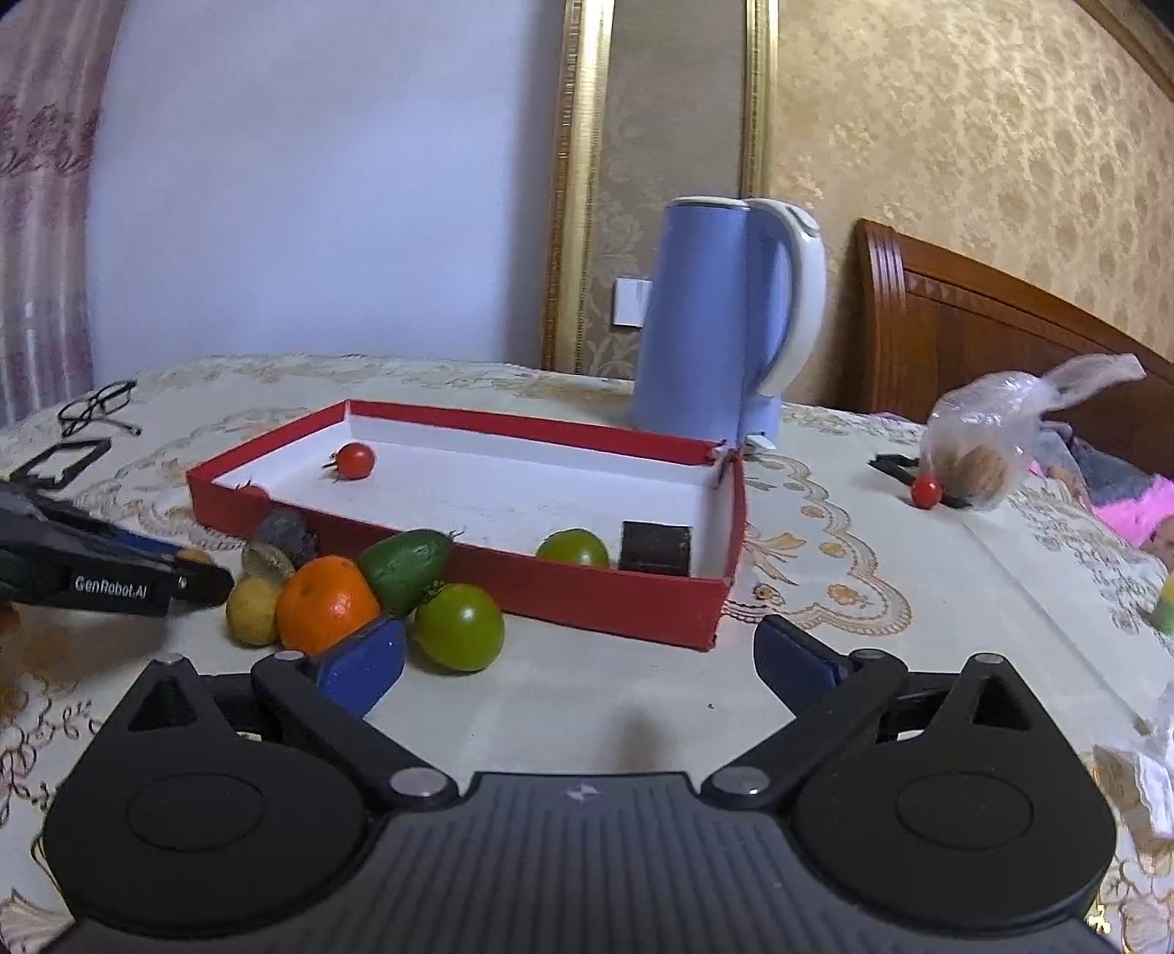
Query: Does sliding the orange fruit at (x=328, y=601) across to the wooden headboard at (x=947, y=319) bring it closer to the camera or take it farther from the camera?
Result: farther
Query: Given that the wooden headboard at (x=947, y=319) won't move, must the tomato at (x=458, y=624) go left or right to reach it?
Result: right
Query: In image coordinates, is the tomato at (x=458, y=624) located right or left of the plastic bag at (x=980, y=428)?
Result: left
Query: With respect to the image's vertical axis, is the wooden headboard at (x=947, y=319) displaced down or up from the tomato at (x=458, y=624)?
Result: up
Query: If the plastic bag at (x=980, y=428) is the reference, is the orange fruit at (x=328, y=601) farther from the camera or closer?
Result: closer
Query: Which way along the image's horizontal axis does the plastic bag at (x=980, y=428) need to go to meet the orange fruit at (x=328, y=601)? Reply with left or right.
Result: left
Query: i want the box at (x=503, y=481) where the orange fruit at (x=328, y=601) is. how far left/right, up/down and forward/back in camera terms? Measure in millimetres.
Result: left by 40, then down by 46, then back by 190
